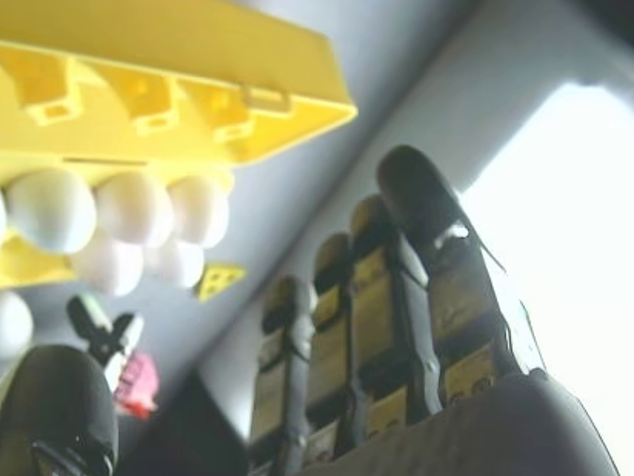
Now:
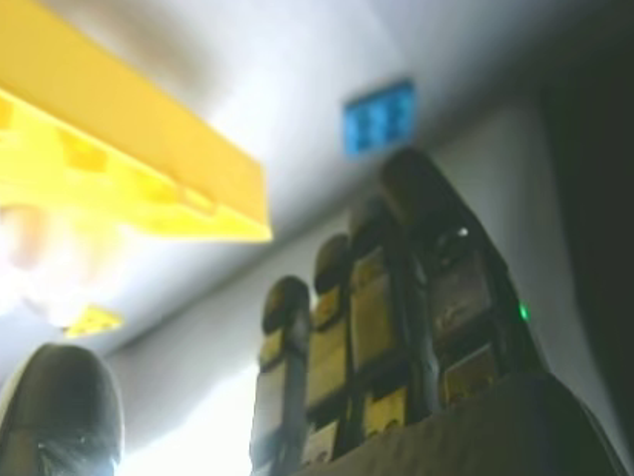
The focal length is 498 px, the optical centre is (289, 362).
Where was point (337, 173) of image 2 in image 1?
[415, 14]
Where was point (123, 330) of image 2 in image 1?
[249, 278]
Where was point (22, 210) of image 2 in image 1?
[113, 182]
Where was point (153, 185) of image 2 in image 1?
[221, 105]
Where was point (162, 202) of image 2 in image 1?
[235, 119]
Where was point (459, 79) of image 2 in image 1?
out of view
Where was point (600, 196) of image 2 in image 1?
out of view
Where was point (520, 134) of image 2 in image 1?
out of view
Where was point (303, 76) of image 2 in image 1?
out of view
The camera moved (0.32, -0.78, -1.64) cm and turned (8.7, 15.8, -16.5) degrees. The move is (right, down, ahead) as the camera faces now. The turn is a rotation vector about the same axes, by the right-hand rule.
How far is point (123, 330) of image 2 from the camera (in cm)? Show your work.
Match in image 1: (249, 278)
Lens distortion: small
Corrected for the turn = (249, 278) rotated by (-8.7, -15.8, 16.5) degrees = (124, 323)
Shift in y = 323 - 330 = -7 px, too small to triangulate
Depth by eye ~ 48.6 cm
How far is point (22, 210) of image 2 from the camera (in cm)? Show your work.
Match in image 1: (113, 182)
Lens distortion: small
Corrected for the turn = (113, 182) rotated by (-8.7, -15.8, 16.5) degrees = (10, 180)
Shift in y = 180 - 210 = -30 px
Pixels from centre = 180 - 362 = -182 px
Depth = (focal length * move down - pixels from centre * move ahead) / shift = (498 * (-0.78) - (-182) * (-1.64)) / (-30) = (-388.44 - 298.48) / (-30) = -686.92 / (-30) = 22.9 cm
